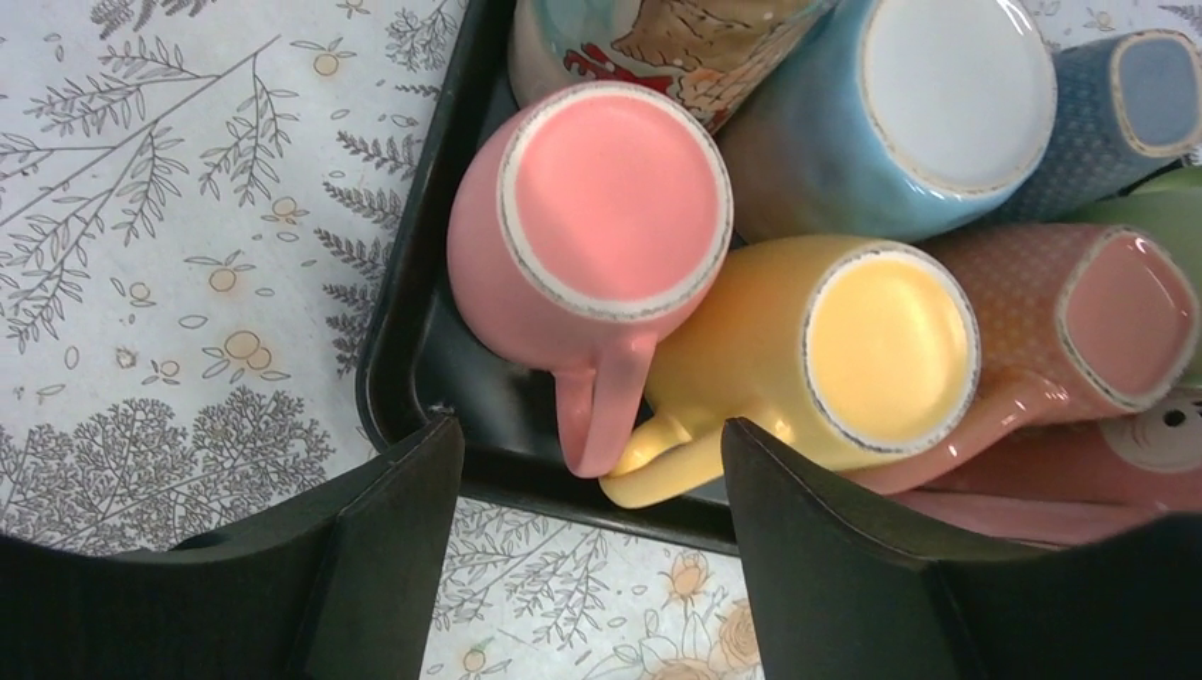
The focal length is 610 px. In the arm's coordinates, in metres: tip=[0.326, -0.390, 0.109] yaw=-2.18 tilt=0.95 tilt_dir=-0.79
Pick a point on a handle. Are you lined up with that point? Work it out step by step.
Handle: at (598, 395)
Spot straight below the gripper: (567, 415)
Error right in the picture ≈ 0.005 m
Error up in the picture ≈ 0.006 m
Picture right, in the arm's axes = (cos(yaw), sin(yaw)) = (cos(-2.18), sin(-2.18)) = (-0.572, -0.820)
Picture up, in the arm's axes = (-sin(yaw), cos(yaw)) = (0.820, -0.572)
Move = error right × picture right + error up × picture up = 0.005 × (-0.572, -0.820) + 0.006 × (0.820, -0.572) = (0.002, -0.008) m
Target = tip + move = (0.326, -0.390) + (0.002, -0.008) = (0.328, -0.398) m
Length of the move = √(0.002² + (-0.008)²) = 0.008 m
Lined up (within 0.02 m)? 0.008 < 0.02, so yes
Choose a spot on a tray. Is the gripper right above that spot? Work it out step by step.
Tray: at (427, 376)
Spot straight below the gripper: (567, 415)
Error right in the picture ≈ -0.043 m
Error up in the picture ≈ 0.011 m
Picture right, in the arm's axes = (cos(yaw), sin(yaw)) = (cos(-2.18), sin(-2.18)) = (-0.572, -0.820)
Picture up, in the arm's axes = (-sin(yaw), cos(yaw)) = (0.820, -0.572)
Move = error right × picture right + error up × picture up = -0.043 × (-0.572, -0.820) + 0.011 × (0.820, -0.572) = (0.034, 0.029) m
Target = tip + move = (0.326, -0.390) + (0.034, 0.029) = (0.360, -0.361) m
Length of the move = √(0.034² + 0.029²) = 0.045 m
Lined up (within 0.02 m)? 0.045 ≥ 0.02, so no
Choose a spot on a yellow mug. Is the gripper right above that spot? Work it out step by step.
Yellow mug: at (824, 347)
Spot straight below the gripper: (567, 415)
Error right in the picture ≈ 0.056 m
Error up in the picture ≈ 0.019 m
Picture right, in the arm's axes = (cos(yaw), sin(yaw)) = (cos(-2.18), sin(-2.18)) = (-0.572, -0.820)
Picture up, in the arm's axes = (-sin(yaw), cos(yaw)) = (0.820, -0.572)
Move = error right × picture right + error up × picture up = 0.056 × (-0.572, -0.820) + 0.019 × (0.820, -0.572) = (-0.016, -0.057) m
Target = tip + move = (0.326, -0.390) + (-0.016, -0.057) = (0.310, -0.447) m
Length of the move = √((-0.016)² + (-0.057)²) = 0.059 m
Lined up (within 0.02 m)? 0.059 ≥ 0.02, so no
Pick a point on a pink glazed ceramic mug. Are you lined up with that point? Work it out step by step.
Pink glazed ceramic mug: at (590, 213)
Spot straight below the gripper: (567, 415)
Error right in the picture ≈ -0.004 m
Error up in the picture ≈ 0.048 m
Picture right, in the arm's axes = (cos(yaw), sin(yaw)) = (cos(-2.18), sin(-2.18)) = (-0.572, -0.820)
Picture up, in the arm's axes = (-sin(yaw), cos(yaw)) = (0.820, -0.572)
Move = error right × picture right + error up × picture up = -0.004 × (-0.572, -0.820) + 0.048 × (0.820, -0.572) = (0.042, -0.024) m
Target = tip + move = (0.326, -0.390) + (0.042, -0.024) = (0.368, -0.414) m
Length of the move = √(0.042² + (-0.024)²) = 0.048 m
Lined up (within 0.02 m)? 0.048 ≥ 0.02, so no
